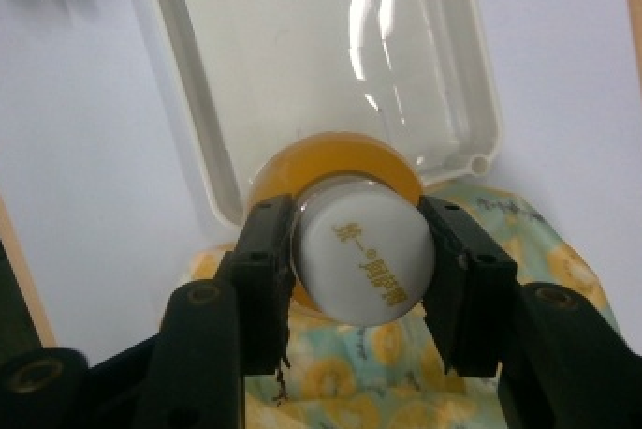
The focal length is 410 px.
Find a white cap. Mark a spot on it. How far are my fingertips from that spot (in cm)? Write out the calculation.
Where the fingertips would meet: at (345, 242), depth ≈ 11.2 cm
White cap: at (362, 240), depth ≈ 8.8 cm
Forward = object depth − fingertip depth = 8.8 − 11.2 = -2.4 cm
Right of the fingertips ≈ 0.2 cm
Down from the fingertips ≈ -0.2 cm
Straight-line distance = √(forward² + right² + down²) = √((-2.4)² + 0.2² + (-0.2)²) = 2.4 cm
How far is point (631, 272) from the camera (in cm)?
35.0
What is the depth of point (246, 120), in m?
0.291
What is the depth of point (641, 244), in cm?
34.8
